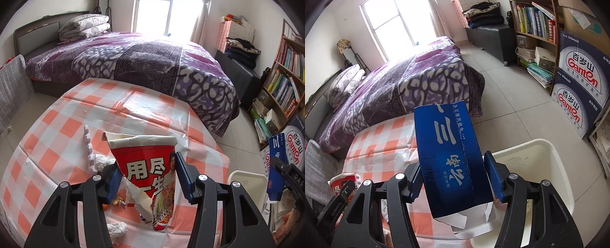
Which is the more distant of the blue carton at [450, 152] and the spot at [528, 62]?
the spot at [528, 62]
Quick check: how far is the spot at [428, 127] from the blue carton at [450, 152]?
1.2 inches
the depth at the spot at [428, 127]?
4.3 inches
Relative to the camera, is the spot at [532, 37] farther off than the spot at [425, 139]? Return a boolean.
true
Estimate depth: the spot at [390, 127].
15.8 inches
